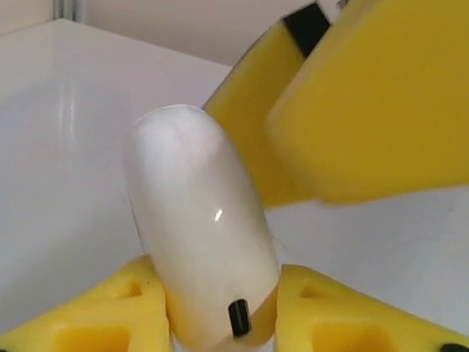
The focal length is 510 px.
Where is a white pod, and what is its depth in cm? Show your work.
Location: (195, 200)
Edge pixels: (148, 252), (263, 212)
Span in pixels = √((263 - 148)² + (252 - 212)²) = 122 px
Actual span ≈ 2.0 cm
Distance = focal length · actual span / span in pixels = 510 · 2.0 / 122 = 8.4 cm
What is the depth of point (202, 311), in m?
0.075
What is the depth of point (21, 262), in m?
0.327
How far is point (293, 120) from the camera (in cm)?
6.6
